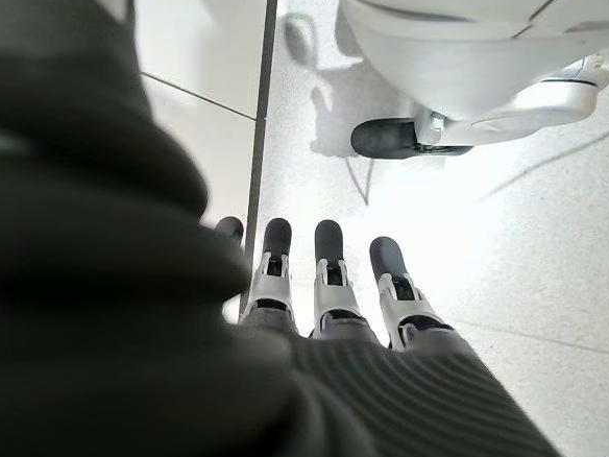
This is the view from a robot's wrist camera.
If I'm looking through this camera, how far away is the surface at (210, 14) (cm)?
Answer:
about 34.0 cm
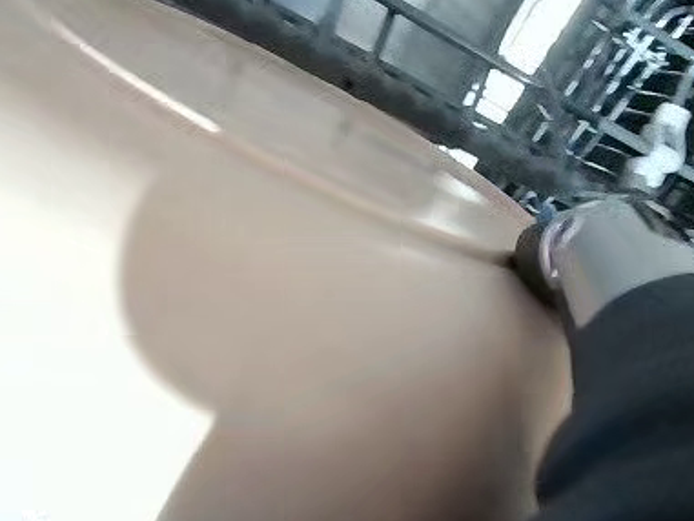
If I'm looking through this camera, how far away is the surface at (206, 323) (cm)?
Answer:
about 7.7 cm
